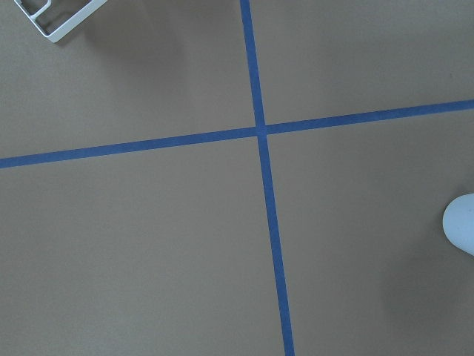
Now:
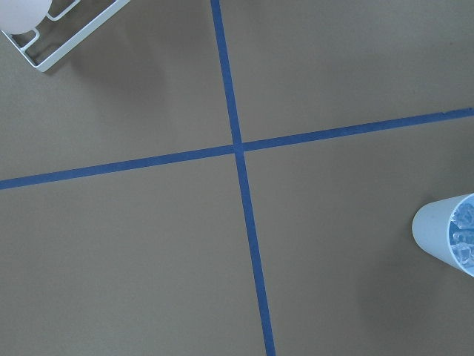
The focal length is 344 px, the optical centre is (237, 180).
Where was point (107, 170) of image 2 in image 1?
[121, 150]
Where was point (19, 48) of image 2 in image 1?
[29, 16]
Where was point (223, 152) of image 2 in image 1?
[244, 134]
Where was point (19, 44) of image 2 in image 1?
[29, 11]
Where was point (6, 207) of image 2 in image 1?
[13, 186]
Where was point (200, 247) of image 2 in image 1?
[217, 234]
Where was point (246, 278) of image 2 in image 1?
[266, 268]
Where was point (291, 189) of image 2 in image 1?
[316, 176]
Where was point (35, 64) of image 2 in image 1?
[46, 33]
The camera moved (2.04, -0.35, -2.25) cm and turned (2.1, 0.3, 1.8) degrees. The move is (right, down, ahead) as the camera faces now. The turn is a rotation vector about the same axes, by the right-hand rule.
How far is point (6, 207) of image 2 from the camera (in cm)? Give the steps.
Match in image 1: (13, 186)
Lens distortion: small
Corrected for the turn = (13, 186) rotated by (-2.1, -0.3, -1.8) degrees = (11, 206)
Parallax in x = 11 - 6 = 5 px, too small to triangulate
Estimated depth ≈ 38.2 cm
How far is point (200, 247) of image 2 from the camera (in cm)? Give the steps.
Match in image 1: (217, 234)
Lens distortion: small
Corrected for the turn = (217, 234) rotated by (-2.1, -0.3, -1.8) degrees = (217, 248)
Parallax in x = 217 - 200 = 17 px
Pixels from centre = 217 - 237 = -20 px
Depth = (focal length · move right - pixels from centre · move ahead) / parallax = (344 · 2.04 - (-20) · (-2.25)) / 17 = (701.76 - 45) / 17 = 656.76 / 17 = 38.6 cm
